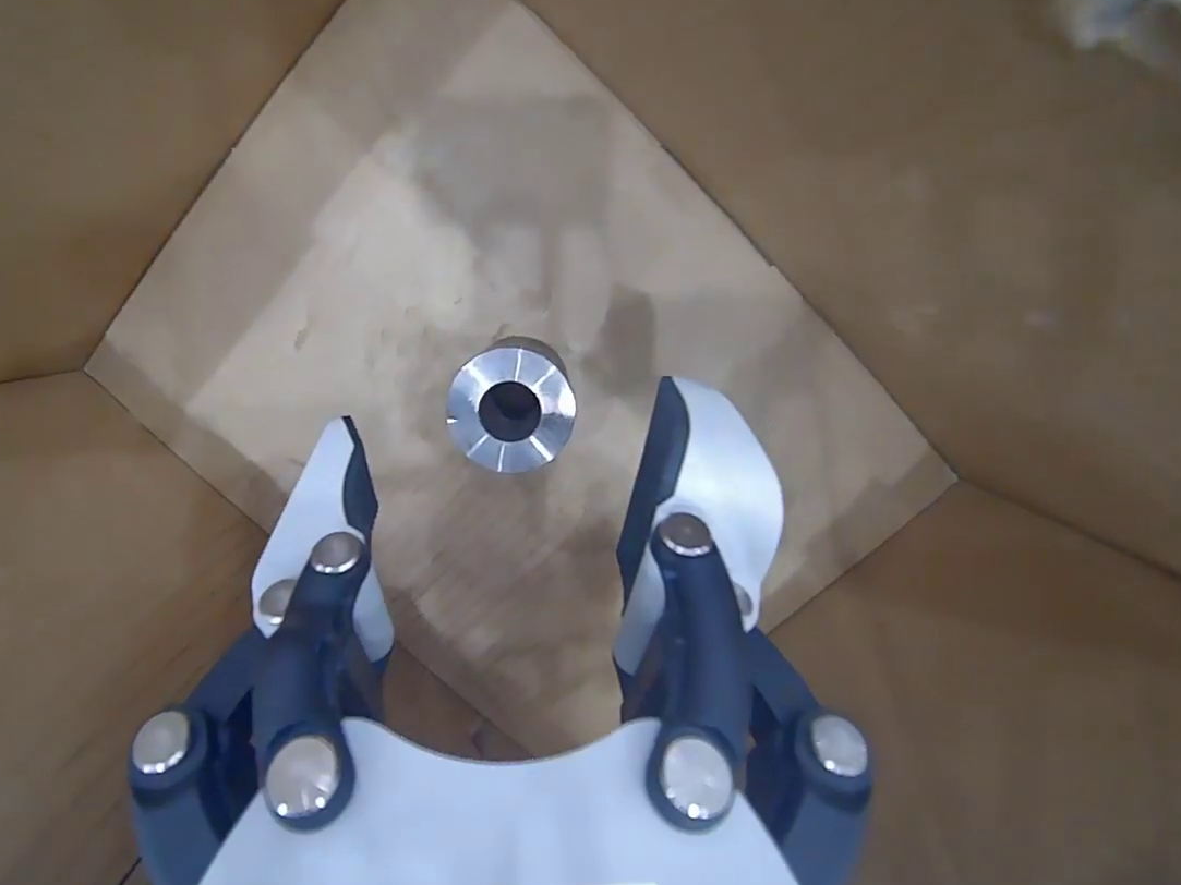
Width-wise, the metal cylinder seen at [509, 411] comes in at 4 cm.
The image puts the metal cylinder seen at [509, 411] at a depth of 17 cm.
